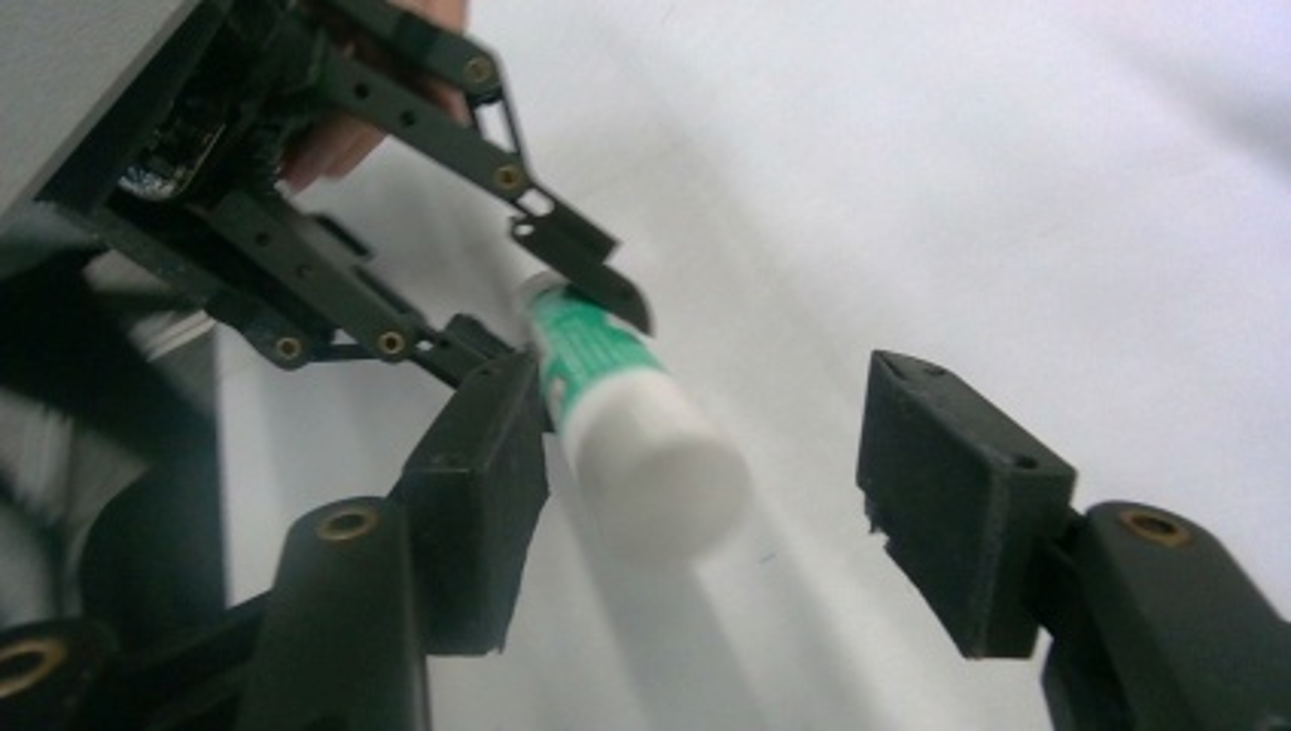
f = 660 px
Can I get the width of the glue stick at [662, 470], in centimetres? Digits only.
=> 2.4
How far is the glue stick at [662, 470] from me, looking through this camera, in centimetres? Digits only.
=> 11.5
